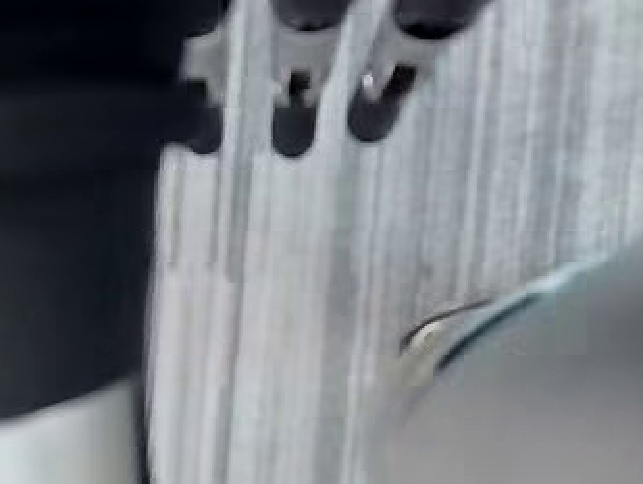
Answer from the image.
Less than 29 cm from the camera: is that where the point at (468, 72) is? Format: JSON -> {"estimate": false}
What's nearer the camera in this picture, the point at (25, 322) or the point at (324, 321)? Format: JSON -> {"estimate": "point at (25, 322)"}
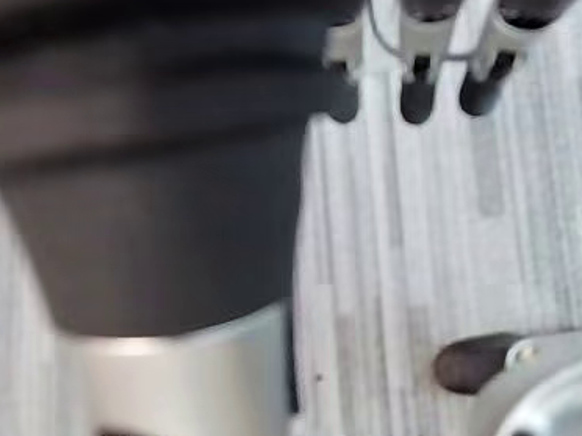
Less than 3 cm from the camera: is that where the point at (191, 89) is? Format: JSON -> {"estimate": false}
What's nearer the camera in this picture, the point at (399, 363) or the point at (288, 47)? Format: JSON -> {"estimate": "point at (288, 47)"}
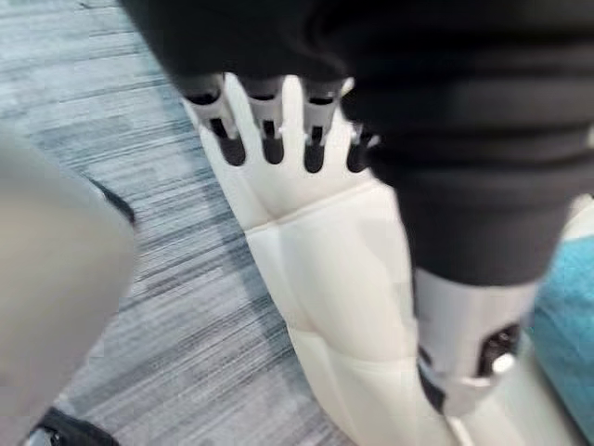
Less than 10 cm from the camera: is that where the point at (433, 264) is? Format: JSON -> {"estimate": true}
What's nearer the camera in this picture, the point at (45, 61) or the point at (298, 424)? Format: JSON -> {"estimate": "point at (45, 61)"}
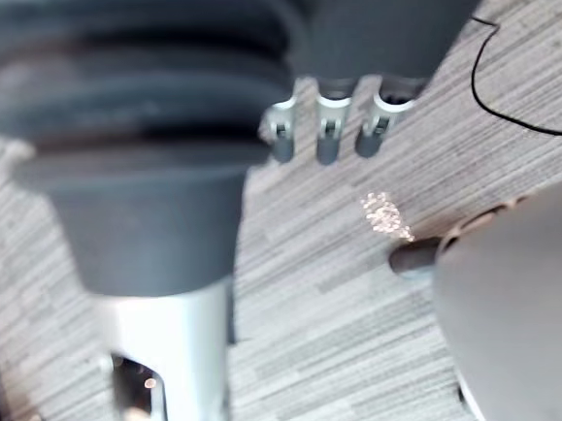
Less than 40 cm from the camera: is that where the point at (542, 23) is? Format: JSON -> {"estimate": false}
